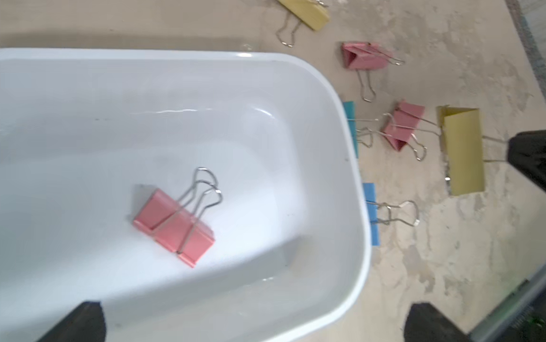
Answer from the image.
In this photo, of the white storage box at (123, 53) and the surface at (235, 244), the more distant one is the surface at (235, 244).
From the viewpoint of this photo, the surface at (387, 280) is 11.9 inches away.
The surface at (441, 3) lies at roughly 16.2 inches from the camera.
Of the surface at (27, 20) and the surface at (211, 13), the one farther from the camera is the surface at (211, 13).
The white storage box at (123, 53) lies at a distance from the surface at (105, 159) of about 2.9 inches.
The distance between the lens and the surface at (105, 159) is 8.1 inches.
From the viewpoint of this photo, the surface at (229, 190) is 9.6 inches away.
